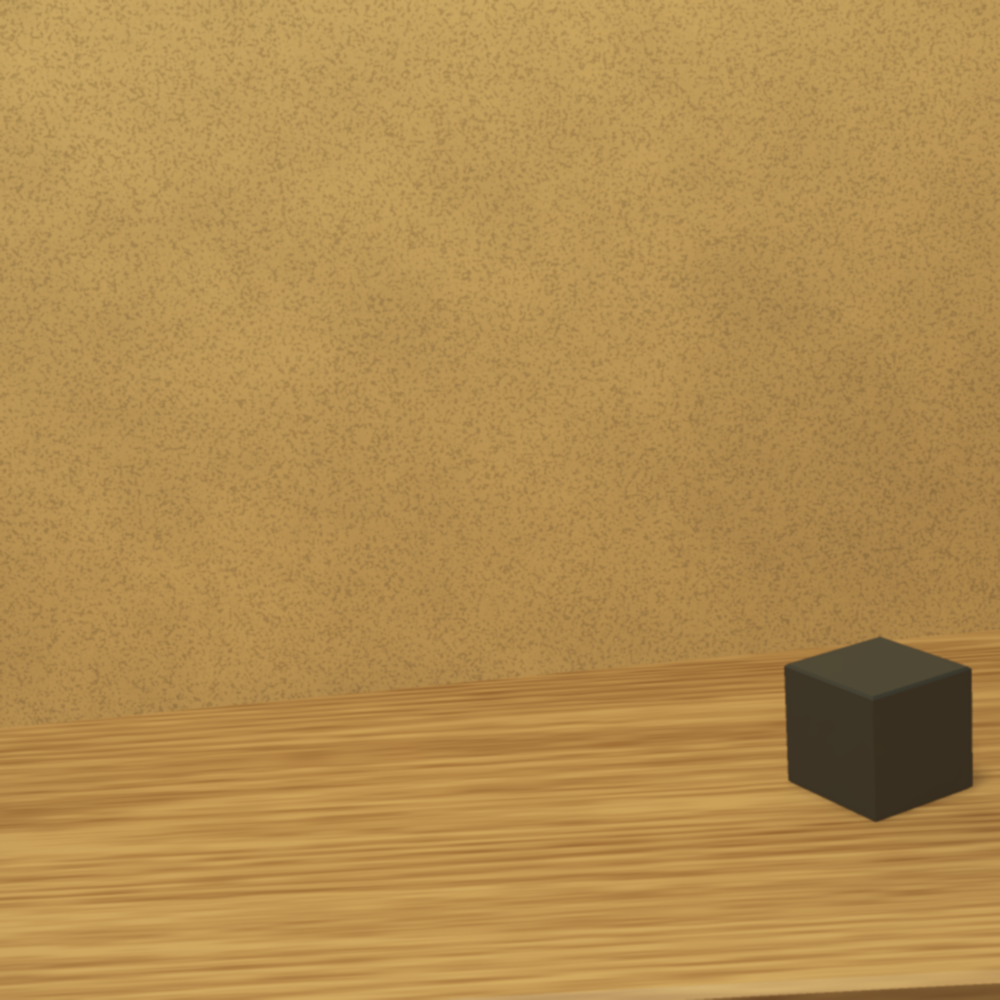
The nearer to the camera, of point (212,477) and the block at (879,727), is the block at (879,727).
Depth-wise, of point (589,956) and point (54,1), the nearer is point (589,956).
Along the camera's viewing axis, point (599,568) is 0.541 m out.
